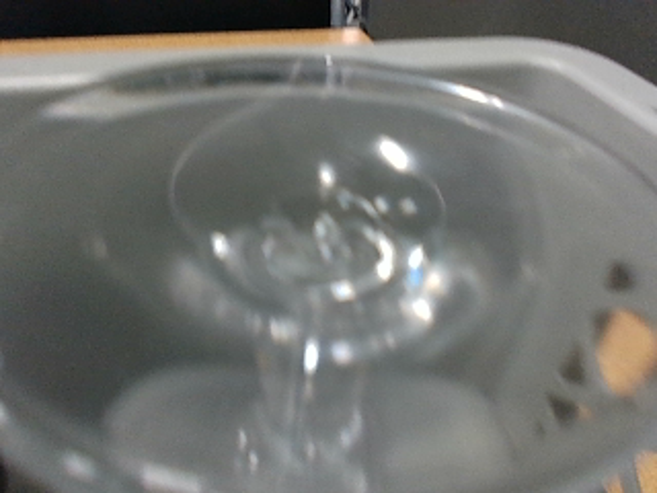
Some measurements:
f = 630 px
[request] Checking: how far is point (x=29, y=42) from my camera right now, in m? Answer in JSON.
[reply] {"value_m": 0.629}
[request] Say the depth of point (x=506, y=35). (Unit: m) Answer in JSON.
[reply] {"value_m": 0.432}
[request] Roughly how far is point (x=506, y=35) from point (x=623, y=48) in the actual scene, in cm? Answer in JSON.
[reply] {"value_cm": 11.5}
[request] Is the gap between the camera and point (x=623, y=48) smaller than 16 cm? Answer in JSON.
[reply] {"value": false}
